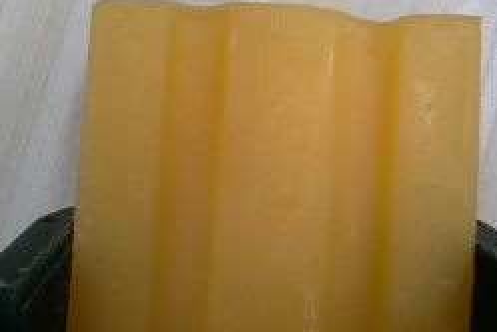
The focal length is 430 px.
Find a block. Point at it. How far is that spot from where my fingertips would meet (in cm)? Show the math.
Where the fingertips would meet: pixel (252, 233), depth ~ 11.4 cm
Block: pixel (276, 235), depth ~ 6.9 cm
Ahead = object depth - fingertip depth = 6.9 - 11.4 = -4.5 cm
Right of the fingertips ~ 0.0 cm
Down from the fingertips ~ -0.3 cm
Total distance = sqrt(ahead**2 + right**2 + down**2) = sqrt((-4.5)**2 + 0.0**2 + (-0.3)**2) = 4.5 cm
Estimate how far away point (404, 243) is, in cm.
6.9
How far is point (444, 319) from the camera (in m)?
0.07
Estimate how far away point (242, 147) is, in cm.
6.9
